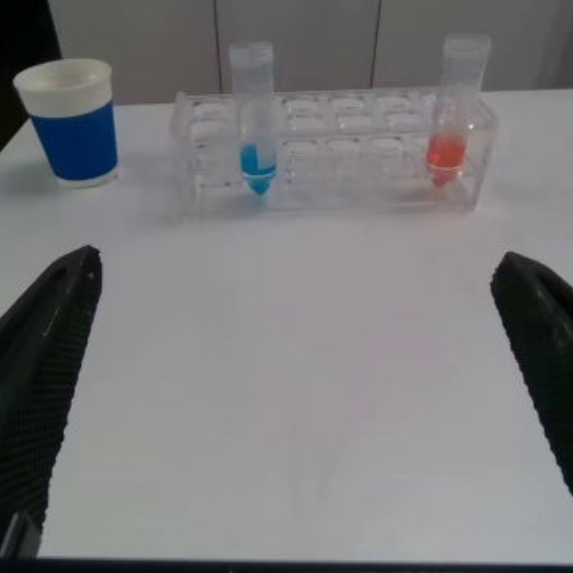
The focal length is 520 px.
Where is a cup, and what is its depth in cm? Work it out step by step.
Location: (78, 102)
Edges: (60, 61), (70, 185)
Span in the image = √((70 - 60)² + (185 - 61)²) = 124 px
Actual span ≈ 10.7 cm
Distance from the camera = focal length × actual span / span in the image = 520 × 10.7 / 124 = 44.9 cm
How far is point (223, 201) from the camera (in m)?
0.423
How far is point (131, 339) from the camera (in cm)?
32.2
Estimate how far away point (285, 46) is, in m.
1.289
